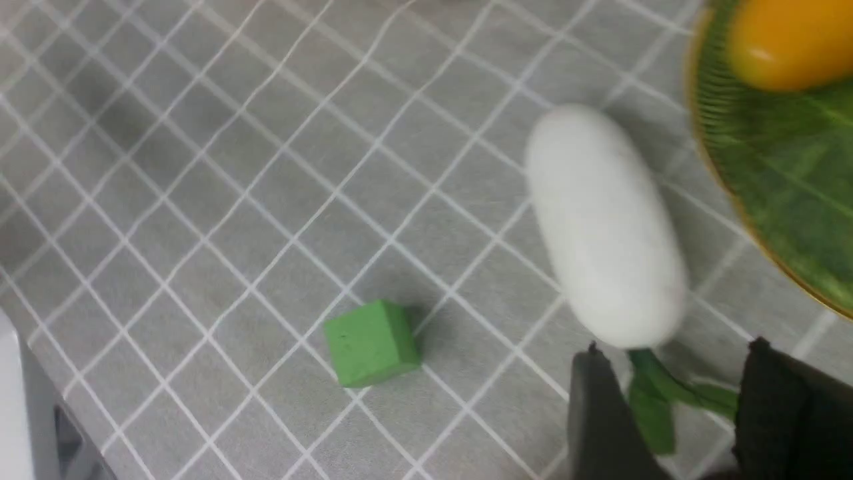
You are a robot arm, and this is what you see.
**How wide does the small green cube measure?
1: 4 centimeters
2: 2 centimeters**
1: 4 centimeters

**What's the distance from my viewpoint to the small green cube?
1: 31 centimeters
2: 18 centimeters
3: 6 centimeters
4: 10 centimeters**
1: 31 centimeters

